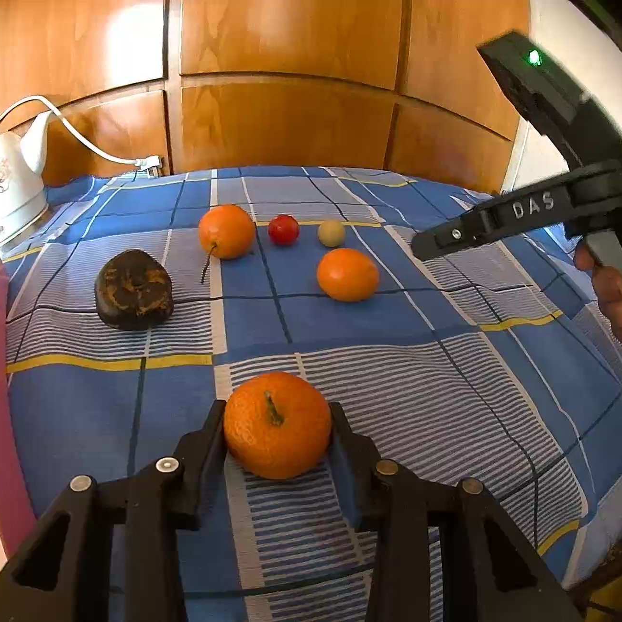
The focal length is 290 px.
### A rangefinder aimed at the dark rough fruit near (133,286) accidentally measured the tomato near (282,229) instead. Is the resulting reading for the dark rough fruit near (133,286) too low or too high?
Too high.

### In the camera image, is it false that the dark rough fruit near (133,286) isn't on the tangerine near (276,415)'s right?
No.

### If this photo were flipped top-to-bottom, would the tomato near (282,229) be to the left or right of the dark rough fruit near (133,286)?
Right.

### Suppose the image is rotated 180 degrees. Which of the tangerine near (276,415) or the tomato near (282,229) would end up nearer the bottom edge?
The tomato.

